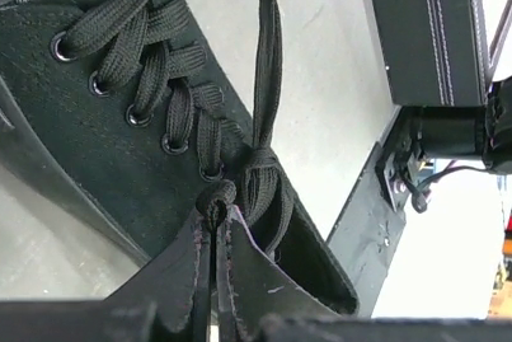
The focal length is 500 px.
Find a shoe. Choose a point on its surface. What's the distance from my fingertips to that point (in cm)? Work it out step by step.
Where the fingertips would meet: at (214, 217), depth ~ 14.9 cm
Shoe: at (61, 43), depth ~ 14.5 cm
Forward = object depth - fingertip depth = 14.5 - 14.9 = -0.4 cm
Right of the fingertips ~ -4.5 cm
Down from the fingertips ~ -5.1 cm
Total distance = sqrt(forward**2 + right**2 + down**2) = sqrt((-0.4)**2 + (-4.5)**2 + (-5.1)**2) = 6.8 cm
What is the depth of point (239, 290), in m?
0.083
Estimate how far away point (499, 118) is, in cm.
42.9
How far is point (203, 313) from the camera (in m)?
0.077
